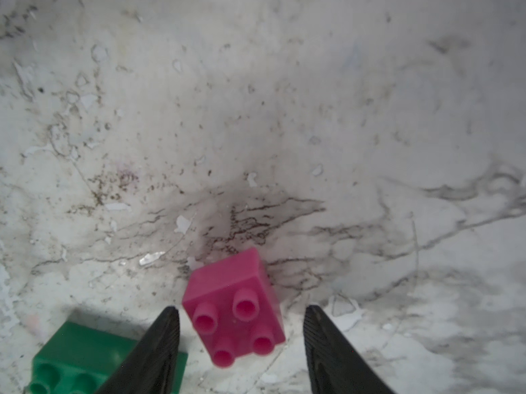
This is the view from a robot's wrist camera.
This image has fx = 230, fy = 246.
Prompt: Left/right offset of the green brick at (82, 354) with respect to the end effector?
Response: 6.9 centimeters to the left.

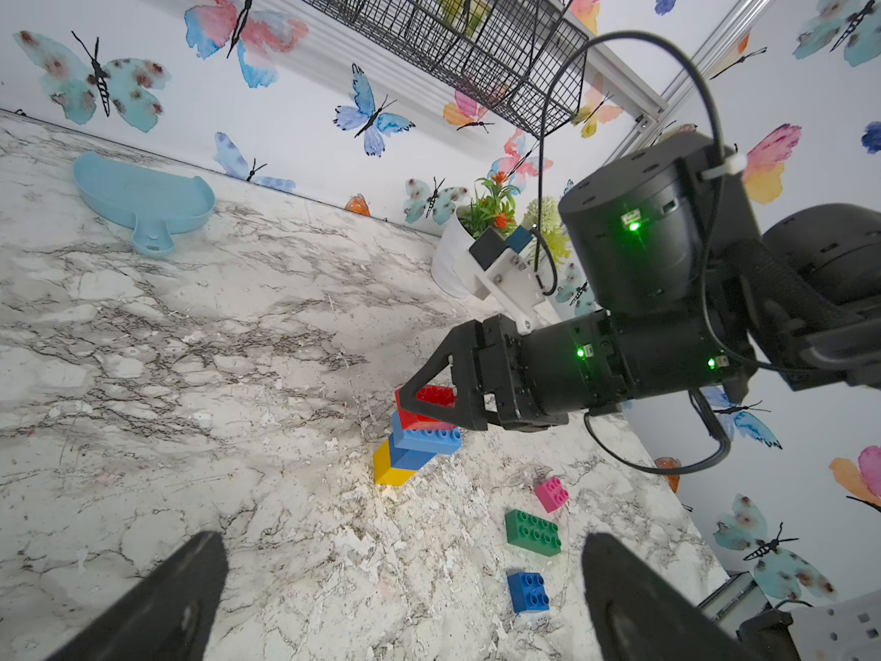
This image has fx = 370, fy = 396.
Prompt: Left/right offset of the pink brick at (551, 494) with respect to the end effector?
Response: 19.5 centimeters to the right.

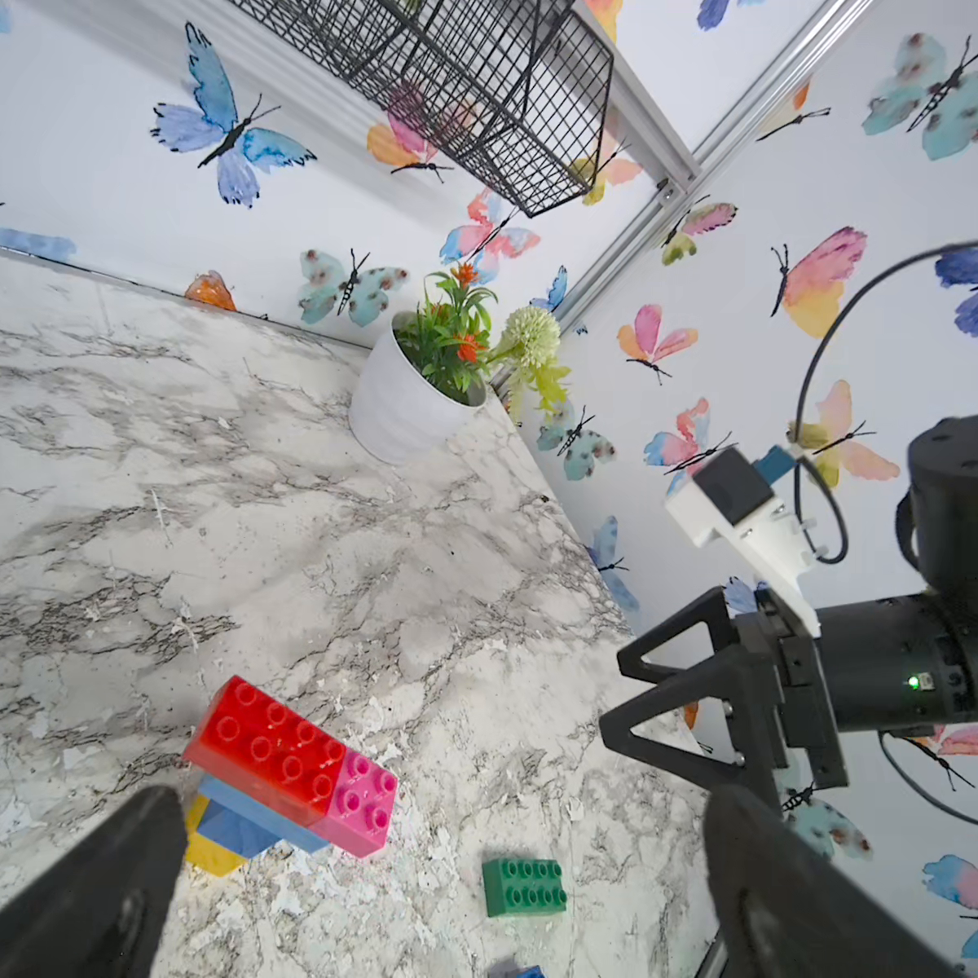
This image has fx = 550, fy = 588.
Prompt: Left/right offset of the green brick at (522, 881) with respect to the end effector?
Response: 6.1 centimeters to the right.

